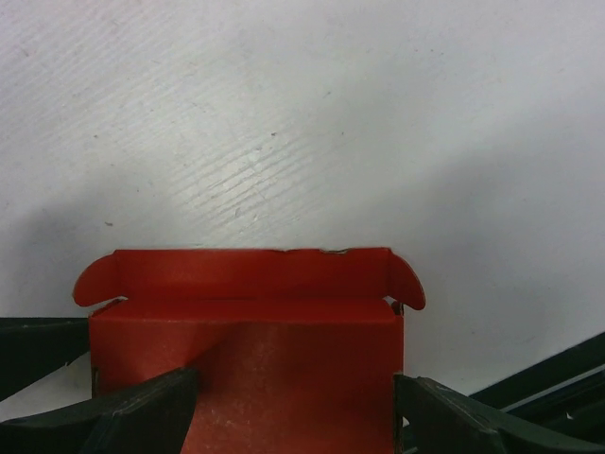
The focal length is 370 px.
<question>For this image, determine the depth of the surface at (x=247, y=249). Roughly is fine. Reply in plain English.</question>
<answer>The surface at (x=247, y=249) appears at a camera distance of 6 in.</answer>
<question>How far does the surface at (x=534, y=157) lie from the point of view of this shot? Roughly is fine. Reply in plain English.</question>
<answer>The surface at (x=534, y=157) sits 6 in from the camera.</answer>
<question>What is the distance between the camera and the surface at (x=130, y=206)? Roughly is fine. Reply in plain English.</question>
<answer>Seen from the camera, the surface at (x=130, y=206) lies at a depth of 6 in.</answer>
<question>What's the depth of the surface at (x=492, y=258) in this frame? Roughly is fine. Reply in plain English.</question>
<answer>The camera sees the surface at (x=492, y=258) at a depth of 6 in.</answer>
